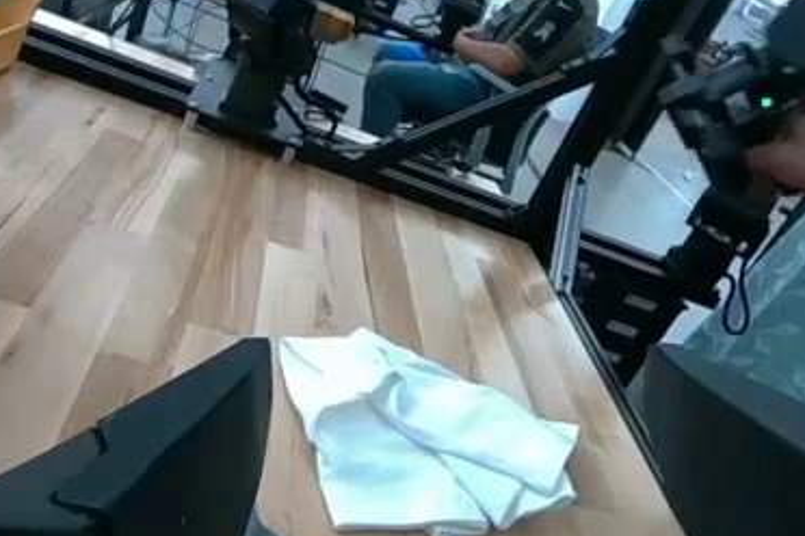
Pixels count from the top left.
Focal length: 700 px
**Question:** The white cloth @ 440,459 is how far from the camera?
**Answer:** Approx. 42.2 cm.

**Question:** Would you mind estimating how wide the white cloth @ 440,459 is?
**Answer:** Approx. 15.9 cm.

